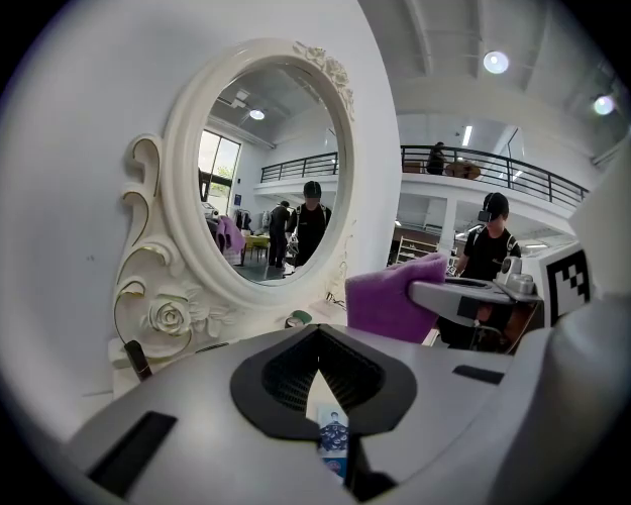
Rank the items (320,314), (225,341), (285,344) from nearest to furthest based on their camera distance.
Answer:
(285,344) < (225,341) < (320,314)

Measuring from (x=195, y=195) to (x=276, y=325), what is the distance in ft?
1.039

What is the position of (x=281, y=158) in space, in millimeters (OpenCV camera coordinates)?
(-1319, -3620, 5239)

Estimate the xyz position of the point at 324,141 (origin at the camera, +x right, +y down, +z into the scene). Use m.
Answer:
(0.275, -3.448, 4.142)

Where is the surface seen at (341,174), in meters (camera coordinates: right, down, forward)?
(0.091, -0.275, 0.497)

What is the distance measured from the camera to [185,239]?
16.5 centimetres

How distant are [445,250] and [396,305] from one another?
342.6 cm

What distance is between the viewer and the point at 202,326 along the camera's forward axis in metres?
0.208

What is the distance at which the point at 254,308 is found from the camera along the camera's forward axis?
0.282m

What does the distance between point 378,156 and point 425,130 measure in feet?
16.293

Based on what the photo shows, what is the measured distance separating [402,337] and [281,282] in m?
0.282

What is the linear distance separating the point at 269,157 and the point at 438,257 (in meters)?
7.092

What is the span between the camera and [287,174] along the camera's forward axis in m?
5.134

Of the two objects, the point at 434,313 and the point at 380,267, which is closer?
the point at 434,313

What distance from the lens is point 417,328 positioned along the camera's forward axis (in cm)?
15.6

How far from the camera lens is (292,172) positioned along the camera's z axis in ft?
16.378

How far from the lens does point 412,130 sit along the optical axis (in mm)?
3397

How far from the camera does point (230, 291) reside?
23.3 cm

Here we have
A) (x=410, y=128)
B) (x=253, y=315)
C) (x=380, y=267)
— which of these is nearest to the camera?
(x=253, y=315)

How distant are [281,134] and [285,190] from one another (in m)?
2.219

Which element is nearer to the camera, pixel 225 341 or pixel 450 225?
pixel 225 341

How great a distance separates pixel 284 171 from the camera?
5.196 m

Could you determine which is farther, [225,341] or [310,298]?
[310,298]
